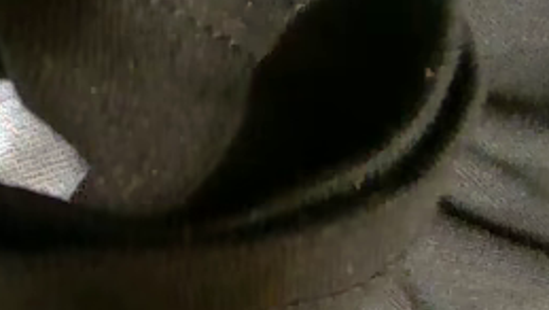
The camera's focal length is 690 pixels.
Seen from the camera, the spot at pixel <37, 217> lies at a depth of 9.5 centimetres.
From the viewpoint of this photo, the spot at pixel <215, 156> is 10.1 centimetres away.
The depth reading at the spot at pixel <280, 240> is 10.3 centimetres.
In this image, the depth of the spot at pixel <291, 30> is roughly 10.2 centimetres.
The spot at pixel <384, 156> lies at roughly 10.5 centimetres from the camera.
